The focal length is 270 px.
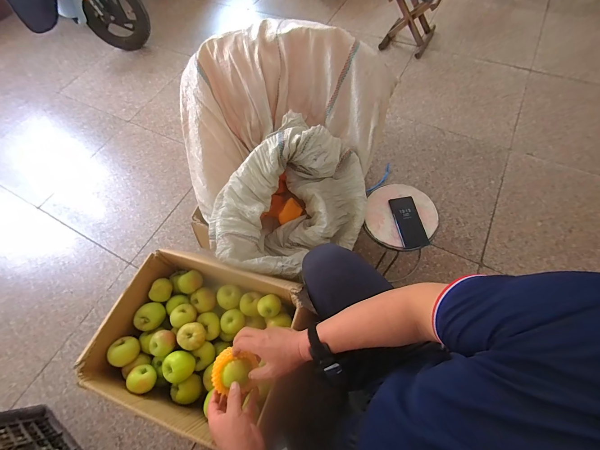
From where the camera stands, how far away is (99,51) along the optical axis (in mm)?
1899

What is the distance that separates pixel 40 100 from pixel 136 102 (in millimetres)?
636

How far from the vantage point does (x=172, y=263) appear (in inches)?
28.16

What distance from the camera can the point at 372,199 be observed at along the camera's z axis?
848 mm

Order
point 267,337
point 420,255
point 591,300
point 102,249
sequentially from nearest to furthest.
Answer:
1. point 591,300
2. point 267,337
3. point 420,255
4. point 102,249

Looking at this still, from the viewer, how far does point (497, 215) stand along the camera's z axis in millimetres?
1082

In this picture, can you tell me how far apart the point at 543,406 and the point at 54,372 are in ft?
4.402

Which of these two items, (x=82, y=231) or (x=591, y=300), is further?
(x=82, y=231)

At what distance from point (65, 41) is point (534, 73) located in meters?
3.172

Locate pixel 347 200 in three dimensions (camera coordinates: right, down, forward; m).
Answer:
(0.145, -0.077, 0.837)

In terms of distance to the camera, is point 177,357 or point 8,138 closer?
point 177,357

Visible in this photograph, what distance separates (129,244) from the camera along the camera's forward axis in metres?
1.157

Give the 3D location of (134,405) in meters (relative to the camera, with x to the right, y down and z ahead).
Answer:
(-0.332, 0.363, 0.549)

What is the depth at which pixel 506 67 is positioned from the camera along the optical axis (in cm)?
170.4

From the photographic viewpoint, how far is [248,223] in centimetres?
72.8

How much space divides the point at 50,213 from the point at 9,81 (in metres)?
1.277

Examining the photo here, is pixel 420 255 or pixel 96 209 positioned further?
pixel 96 209

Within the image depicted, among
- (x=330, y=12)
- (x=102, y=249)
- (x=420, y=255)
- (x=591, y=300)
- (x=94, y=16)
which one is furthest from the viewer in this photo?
(x=330, y=12)

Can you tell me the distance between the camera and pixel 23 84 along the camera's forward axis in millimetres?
1767

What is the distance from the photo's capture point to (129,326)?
0.657 meters

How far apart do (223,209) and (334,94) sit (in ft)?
1.547

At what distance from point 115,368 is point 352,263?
1.941ft

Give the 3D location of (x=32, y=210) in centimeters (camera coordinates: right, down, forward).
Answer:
(-126.2, -6.9, 128.9)
